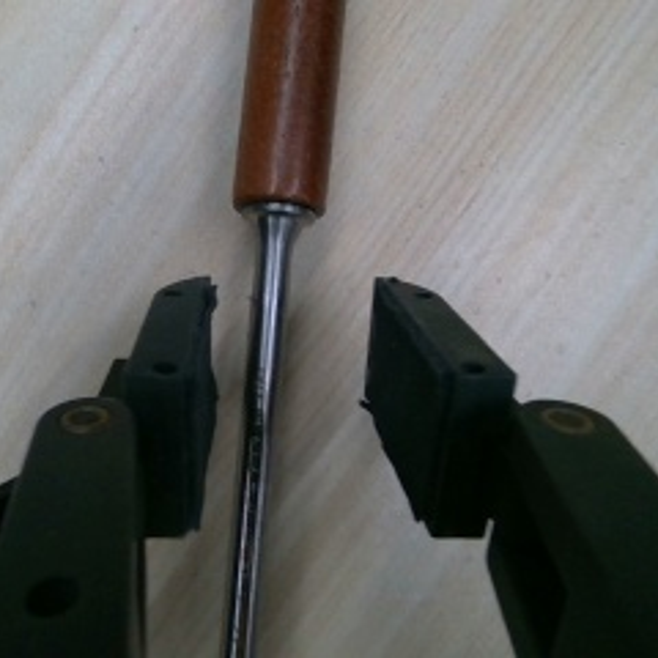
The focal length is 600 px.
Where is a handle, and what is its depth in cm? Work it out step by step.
Location: (294, 47)
Edges: (244, 101), (332, 109)
Span in the image = sqrt((332 - 244)^2 + (109 - 101)^2) = 88 px
Physical span: about 1.5 cm
Depth = focal length * physical span / span in the image = 600 * 1.5 / 88 = 10.2 cm
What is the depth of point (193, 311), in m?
0.089
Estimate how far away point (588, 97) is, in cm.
12.5
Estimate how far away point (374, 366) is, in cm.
10.0
